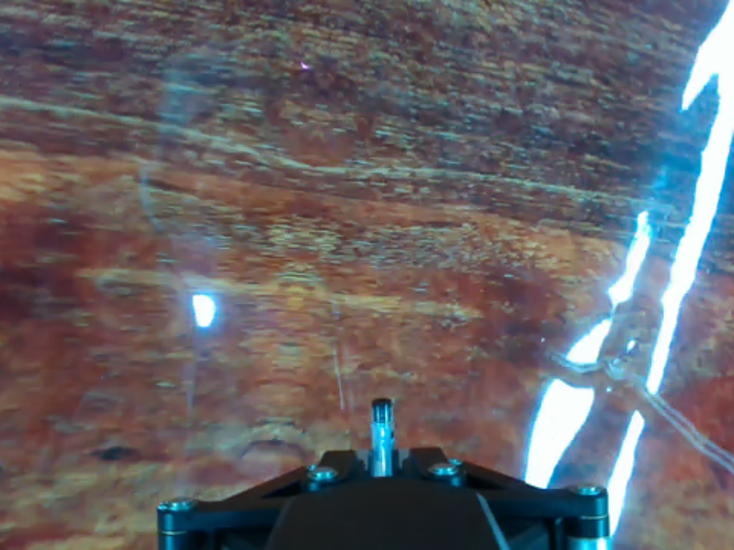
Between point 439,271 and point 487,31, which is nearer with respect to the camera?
point 487,31

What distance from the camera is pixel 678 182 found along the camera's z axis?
1.261 feet

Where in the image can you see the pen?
(379, 423)

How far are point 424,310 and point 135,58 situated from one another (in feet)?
0.626

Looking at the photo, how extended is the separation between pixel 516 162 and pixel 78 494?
0.294 meters

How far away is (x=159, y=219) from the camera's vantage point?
341mm

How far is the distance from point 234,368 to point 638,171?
0.245 metres

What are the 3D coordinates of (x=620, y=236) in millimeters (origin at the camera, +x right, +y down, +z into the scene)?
(143, -22, 388)

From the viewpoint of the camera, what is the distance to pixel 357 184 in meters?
0.352

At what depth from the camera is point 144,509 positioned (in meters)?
0.387

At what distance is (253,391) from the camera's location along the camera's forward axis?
37.8 centimetres

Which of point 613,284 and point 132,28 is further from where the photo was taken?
point 613,284

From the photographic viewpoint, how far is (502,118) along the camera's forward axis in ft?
1.164

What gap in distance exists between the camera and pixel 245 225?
13.75 inches

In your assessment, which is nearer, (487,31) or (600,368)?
(487,31)

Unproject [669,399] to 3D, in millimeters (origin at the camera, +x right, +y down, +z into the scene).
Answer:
(191, 79, 431)

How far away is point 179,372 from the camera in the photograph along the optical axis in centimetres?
36.7

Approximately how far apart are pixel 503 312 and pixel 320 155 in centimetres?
13.7
